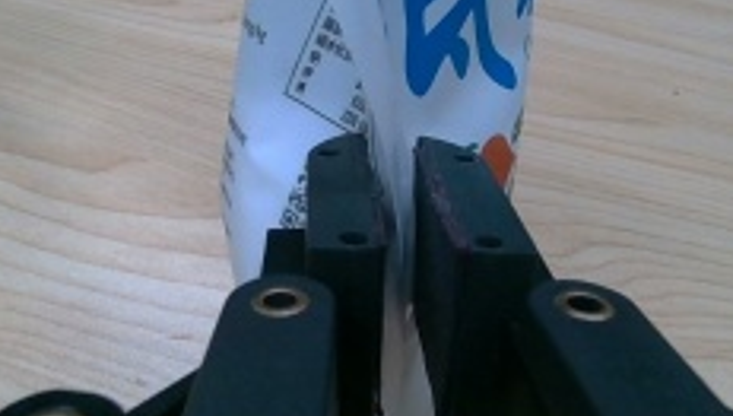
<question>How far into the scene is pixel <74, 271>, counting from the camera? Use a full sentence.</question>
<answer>From the lens, pixel <74, 271> is about 200 mm away.</answer>
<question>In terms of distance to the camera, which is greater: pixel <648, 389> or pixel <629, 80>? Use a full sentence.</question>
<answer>Of the two, pixel <648, 389> and pixel <629, 80>, the farther is pixel <629, 80>.</answer>
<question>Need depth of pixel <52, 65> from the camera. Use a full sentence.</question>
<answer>The z-distance from the camera to pixel <52, 65> is 271 mm.</answer>
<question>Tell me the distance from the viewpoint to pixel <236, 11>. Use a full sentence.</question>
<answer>The distance between the lens and pixel <236, 11> is 304 mm.</answer>
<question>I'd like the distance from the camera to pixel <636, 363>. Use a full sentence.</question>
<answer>Along the camera's viewing axis, pixel <636, 363> is 64 mm out.</answer>
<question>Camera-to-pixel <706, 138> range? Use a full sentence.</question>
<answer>Pixel <706, 138> is at a depth of 253 mm.</answer>
